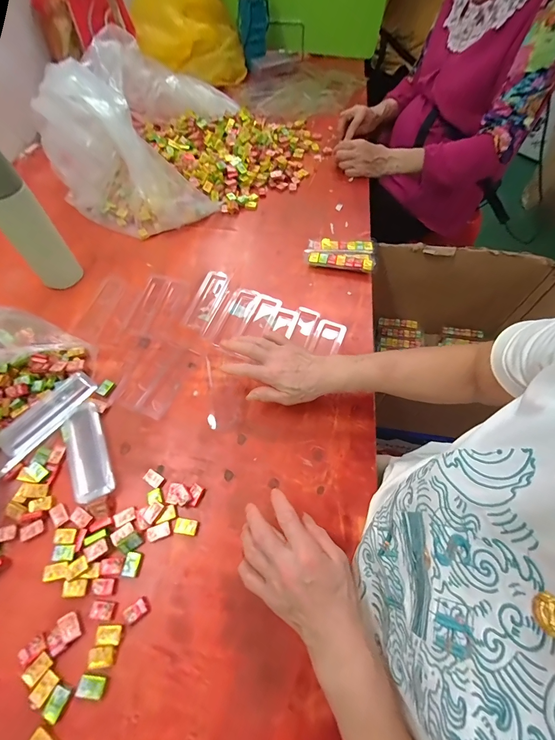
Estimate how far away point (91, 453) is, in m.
0.432
